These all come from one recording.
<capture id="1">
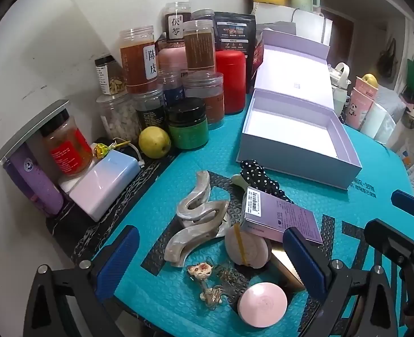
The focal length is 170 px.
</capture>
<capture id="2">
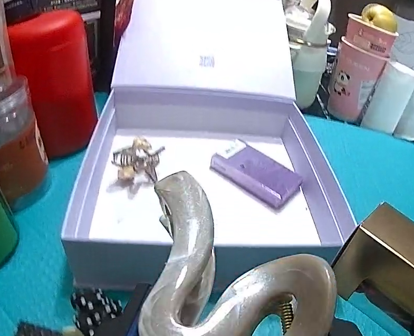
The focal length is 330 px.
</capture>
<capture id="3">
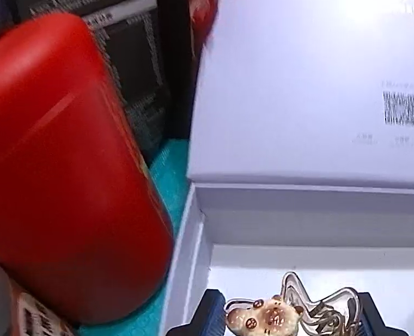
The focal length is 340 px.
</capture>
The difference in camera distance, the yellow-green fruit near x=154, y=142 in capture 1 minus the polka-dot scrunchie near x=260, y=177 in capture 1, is 6 centimetres.
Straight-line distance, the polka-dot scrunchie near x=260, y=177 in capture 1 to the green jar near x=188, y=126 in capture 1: 14 centimetres.
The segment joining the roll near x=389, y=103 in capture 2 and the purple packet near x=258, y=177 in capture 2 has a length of 30 centimetres.
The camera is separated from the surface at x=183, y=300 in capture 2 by 9 centimetres.
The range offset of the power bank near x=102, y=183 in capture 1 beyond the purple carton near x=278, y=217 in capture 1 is 8 centimetres.
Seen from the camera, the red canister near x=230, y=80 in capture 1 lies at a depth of 35 centimetres.
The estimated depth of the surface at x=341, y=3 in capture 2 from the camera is 293 centimetres.
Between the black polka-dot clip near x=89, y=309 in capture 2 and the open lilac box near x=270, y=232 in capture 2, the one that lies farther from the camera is the open lilac box.
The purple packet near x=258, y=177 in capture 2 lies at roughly 33 centimetres from the camera.
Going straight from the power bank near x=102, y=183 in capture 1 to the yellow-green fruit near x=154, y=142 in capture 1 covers 11 centimetres.
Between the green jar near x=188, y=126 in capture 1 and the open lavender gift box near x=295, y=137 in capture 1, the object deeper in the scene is the open lavender gift box.
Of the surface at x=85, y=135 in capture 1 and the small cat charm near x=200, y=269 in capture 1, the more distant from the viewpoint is the surface at x=85, y=135 in capture 1.
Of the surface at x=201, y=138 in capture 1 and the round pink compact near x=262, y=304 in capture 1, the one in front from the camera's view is the round pink compact near x=262, y=304 in capture 1.
